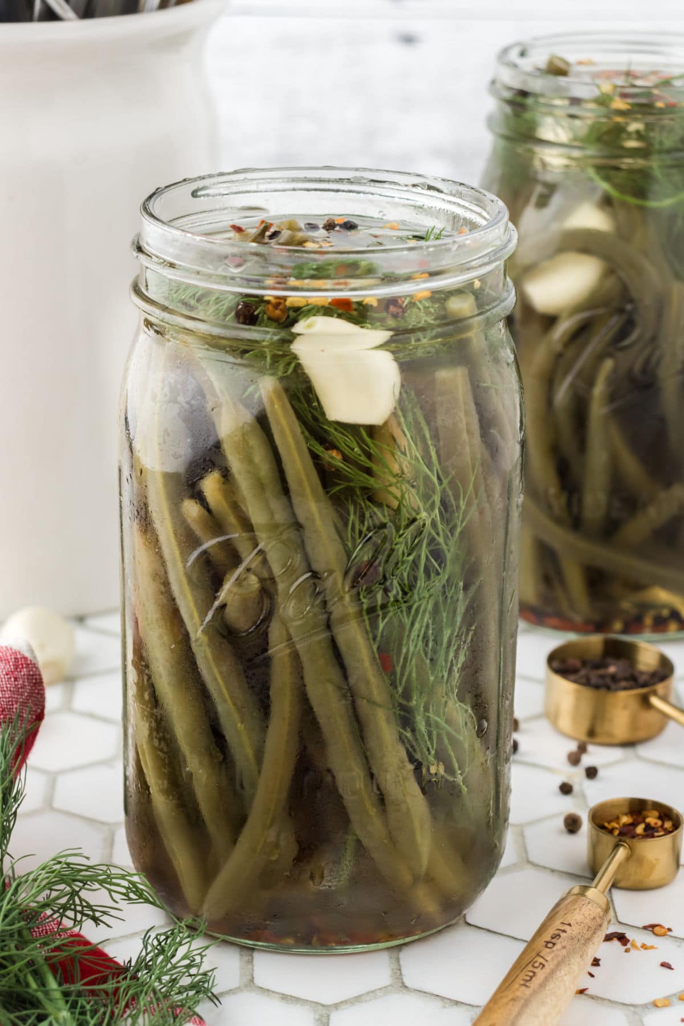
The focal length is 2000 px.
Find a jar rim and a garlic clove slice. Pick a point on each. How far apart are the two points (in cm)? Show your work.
Jar rim: at (256, 265), depth ≈ 43.3 cm
Garlic clove slice: at (354, 384), depth ≈ 43.4 cm
Gap across the image ≈ 3.3 cm
Depth gap = 43.4 − 43.3 = 0.1 cm
Distance = √(gap across the image² + depth gap²) = √(3.3² + 0.1²) = 3.3 cm
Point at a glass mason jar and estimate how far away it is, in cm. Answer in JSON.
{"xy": [318, 556], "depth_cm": 44.4}
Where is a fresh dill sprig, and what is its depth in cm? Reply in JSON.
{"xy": [406, 571], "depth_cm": 44.9}
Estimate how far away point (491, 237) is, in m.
0.449
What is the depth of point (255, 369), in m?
0.439
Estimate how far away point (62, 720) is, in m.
0.594
